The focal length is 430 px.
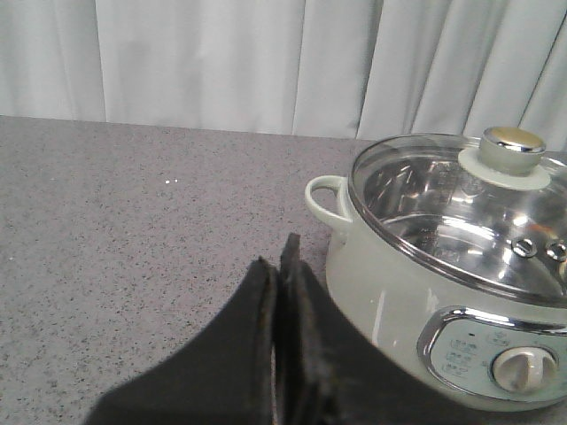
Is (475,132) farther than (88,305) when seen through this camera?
Yes

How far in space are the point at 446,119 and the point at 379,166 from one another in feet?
1.35

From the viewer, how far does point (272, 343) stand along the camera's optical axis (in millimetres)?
96

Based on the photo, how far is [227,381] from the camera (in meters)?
0.06

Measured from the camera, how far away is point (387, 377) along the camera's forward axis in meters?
0.07

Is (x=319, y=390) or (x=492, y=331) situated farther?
(x=492, y=331)

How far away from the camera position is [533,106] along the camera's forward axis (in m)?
0.75

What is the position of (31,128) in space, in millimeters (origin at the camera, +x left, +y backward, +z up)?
(411, -713, 104)

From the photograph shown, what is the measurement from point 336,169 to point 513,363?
1.392ft

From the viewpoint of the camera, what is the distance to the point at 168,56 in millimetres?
691

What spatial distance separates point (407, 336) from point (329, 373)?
10.94 inches

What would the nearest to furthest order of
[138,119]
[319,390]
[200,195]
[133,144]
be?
[319,390] → [200,195] → [133,144] → [138,119]

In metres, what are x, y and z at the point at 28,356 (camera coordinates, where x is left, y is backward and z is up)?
(0.211, -0.362, -0.135)

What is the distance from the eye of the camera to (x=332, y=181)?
0.41 meters

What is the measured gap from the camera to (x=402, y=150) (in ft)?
1.47

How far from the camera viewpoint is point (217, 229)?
20.63 inches

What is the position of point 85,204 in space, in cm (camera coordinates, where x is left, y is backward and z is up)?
(24.8, -54.7, -1.4)

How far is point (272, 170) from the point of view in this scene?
660mm

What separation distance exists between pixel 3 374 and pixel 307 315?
363mm

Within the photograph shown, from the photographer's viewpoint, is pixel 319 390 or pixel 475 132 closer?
pixel 319 390

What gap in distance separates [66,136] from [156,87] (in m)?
0.16

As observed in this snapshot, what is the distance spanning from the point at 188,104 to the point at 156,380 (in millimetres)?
717

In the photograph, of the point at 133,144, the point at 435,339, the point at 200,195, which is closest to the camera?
the point at 435,339
